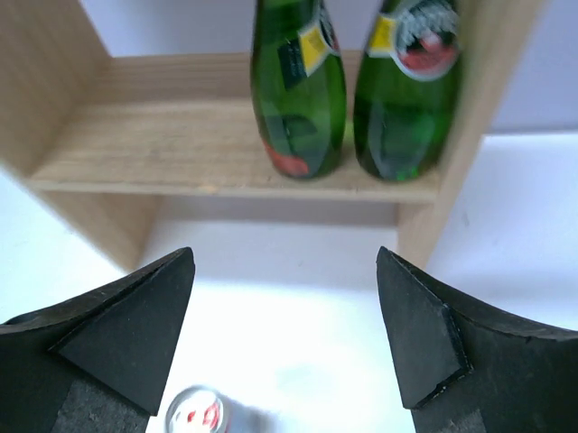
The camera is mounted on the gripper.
Prompt: Work out how far the surface at (294, 302) is from the camera's viewpoint. Answer in metres. Format: JSON
Response: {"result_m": 0.459}

Prompt: What's the depth to the surface at (536, 94) (metres)? Format: JSON
Response: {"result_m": 0.533}

Prompt: Nearer to camera: the surface at (153, 337), or the surface at (135, 69)? Format: JSON
Response: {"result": "surface at (153, 337)"}

Prompt: Depth reading at the surface at (249, 241) (metres)? Format: JSON
Response: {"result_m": 0.519}

